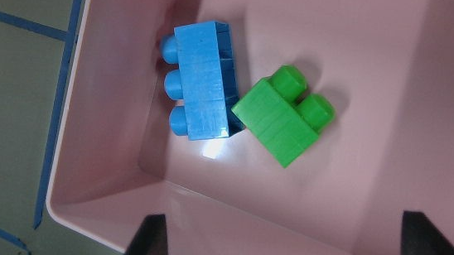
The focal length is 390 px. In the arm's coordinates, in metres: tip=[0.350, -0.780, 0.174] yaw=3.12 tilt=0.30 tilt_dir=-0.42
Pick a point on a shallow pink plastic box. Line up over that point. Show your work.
Shallow pink plastic box: at (396, 21)
Where the gripper would land: (324, 151)
Gap right in the picture: about 0.058 m
Gap up in the picture: about 0.103 m
Picture right, in the arm's axes = (cos(yaw), sin(yaw)) = (cos(3.12), sin(3.12)) = (-1.000, 0.022)
Picture up, in the arm's axes = (-sin(yaw), cos(yaw)) = (-0.022, -1.000)
Move = gap right * picture right + gap up * picture up = 0.058 * (-1.000, 0.022) + 0.103 * (-0.022, -1.000) = (-0.060, -0.102) m
New position = tip + move = (0.350, -0.780) + (-0.060, -0.102) = (0.290, -0.882) m
Length of the move = sqrt((-0.060)^2 + (-0.102)^2) = 0.118 m
Lined up before the move (within 0.02 m)? 0.118 >= 0.02, so no
